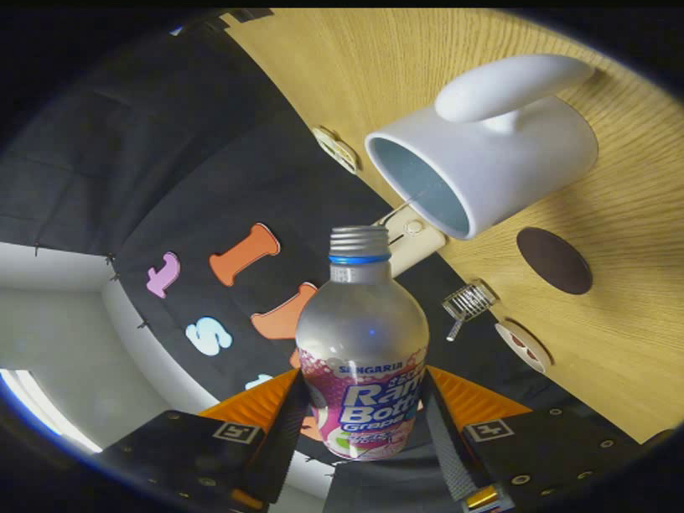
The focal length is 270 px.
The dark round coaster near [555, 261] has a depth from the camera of 16.3 centimeters.
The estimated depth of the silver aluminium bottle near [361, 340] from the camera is 9.8 centimeters.
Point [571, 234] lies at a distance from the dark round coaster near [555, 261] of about 4.5 centimeters.
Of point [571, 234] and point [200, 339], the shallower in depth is point [571, 234].
